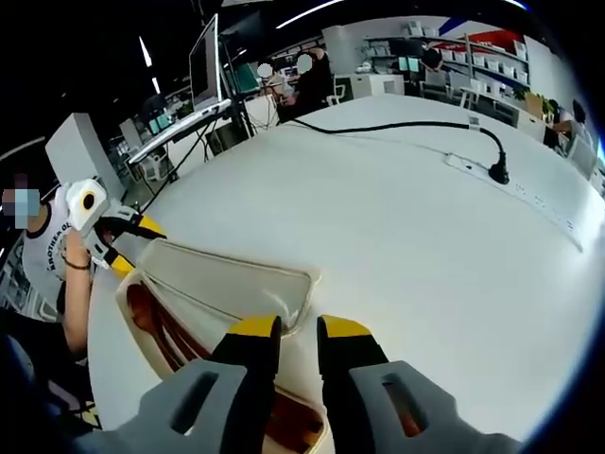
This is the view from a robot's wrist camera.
the surface at <439, 337> distance from lens (m): 0.087
est. distance the surface at <324, 305> to the surface at <265, 235> (m): 0.092
the surface at <466, 187> z-depth (m): 0.170
nearer the camera, the surface at <324, 305> or the surface at <402, 153>: surface at <324, 305>
the surface at <128, 245> distance from lens (m): 0.255
true distance the surface at <402, 153> to the surface at <439, 337> (m): 0.248
camera-to-surface at <265, 235> distance (m): 0.190
depth of the surface at <351, 65> (m): 3.353
